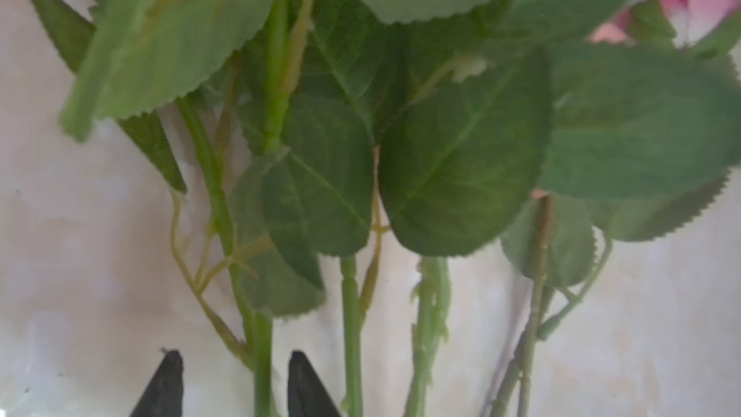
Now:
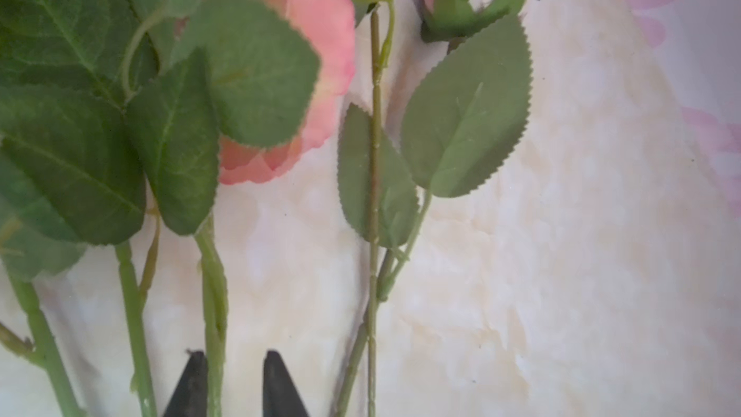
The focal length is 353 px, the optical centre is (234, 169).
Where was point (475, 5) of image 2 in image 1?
[678, 43]
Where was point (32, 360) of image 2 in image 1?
[244, 362]
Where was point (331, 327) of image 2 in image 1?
[483, 359]
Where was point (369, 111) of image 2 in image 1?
hidden
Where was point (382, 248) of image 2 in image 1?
[535, 284]
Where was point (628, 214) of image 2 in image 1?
out of view
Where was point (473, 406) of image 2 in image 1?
out of view
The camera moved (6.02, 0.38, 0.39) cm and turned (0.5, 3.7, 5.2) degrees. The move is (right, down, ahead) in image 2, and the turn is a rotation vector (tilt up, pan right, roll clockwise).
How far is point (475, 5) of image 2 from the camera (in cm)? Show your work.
Same point in image 1: (678, 43)
Lens distortion: small, but non-square pixels can throw off triangulation
Estimated depth ≈ 14.6 cm
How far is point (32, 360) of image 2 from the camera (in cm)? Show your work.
Same point in image 1: (244, 362)
Lens distortion: small, but non-square pixels can throw off triangulation
Estimated depth ≈ 10.3 cm
